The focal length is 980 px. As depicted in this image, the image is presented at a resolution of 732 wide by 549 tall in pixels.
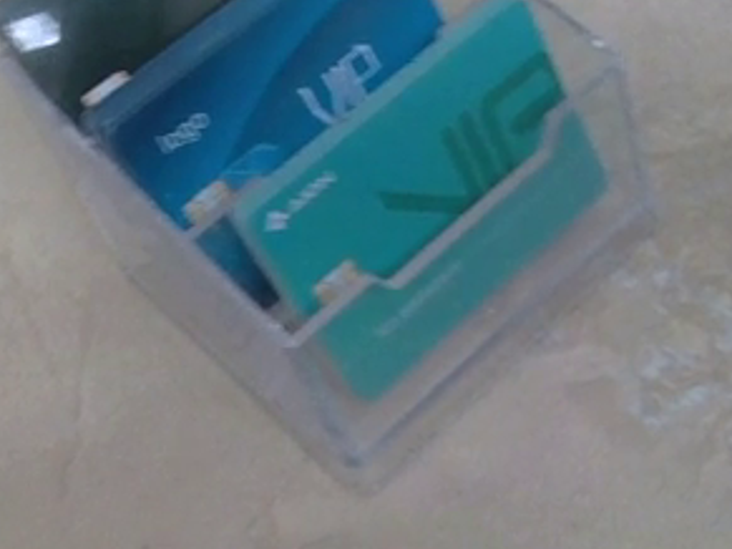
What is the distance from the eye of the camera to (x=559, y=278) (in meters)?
0.246

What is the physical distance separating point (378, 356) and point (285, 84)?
0.214 feet

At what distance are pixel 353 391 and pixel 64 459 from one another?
76mm

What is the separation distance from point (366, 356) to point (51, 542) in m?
0.088

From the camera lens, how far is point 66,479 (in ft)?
0.768

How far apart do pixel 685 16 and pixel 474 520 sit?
0.166 metres

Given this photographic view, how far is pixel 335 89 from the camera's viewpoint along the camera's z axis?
0.235 meters

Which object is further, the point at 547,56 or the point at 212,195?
the point at 547,56

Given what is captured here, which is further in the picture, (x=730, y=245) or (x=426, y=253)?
(x=730, y=245)

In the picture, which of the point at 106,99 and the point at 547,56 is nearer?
the point at 106,99

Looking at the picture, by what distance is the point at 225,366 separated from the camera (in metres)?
0.246

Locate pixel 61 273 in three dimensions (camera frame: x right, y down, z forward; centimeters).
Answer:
(-8.5, 0.0, 27.0)

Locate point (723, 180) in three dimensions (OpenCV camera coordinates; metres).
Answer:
(0.092, -0.024, 0.265)

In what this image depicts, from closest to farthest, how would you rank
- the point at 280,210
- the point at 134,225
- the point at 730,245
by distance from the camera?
the point at 280,210 < the point at 134,225 < the point at 730,245

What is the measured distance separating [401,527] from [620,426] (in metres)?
0.056

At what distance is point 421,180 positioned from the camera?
0.748 ft

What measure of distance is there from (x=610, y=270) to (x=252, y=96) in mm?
99

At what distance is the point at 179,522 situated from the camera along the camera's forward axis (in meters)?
0.225

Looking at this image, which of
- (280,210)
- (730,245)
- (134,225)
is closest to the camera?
(280,210)

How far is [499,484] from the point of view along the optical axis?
0.223 meters

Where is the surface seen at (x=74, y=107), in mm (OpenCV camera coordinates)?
(-66, -38, 223)

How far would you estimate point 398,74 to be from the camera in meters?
0.225

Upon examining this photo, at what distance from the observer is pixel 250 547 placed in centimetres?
22.0
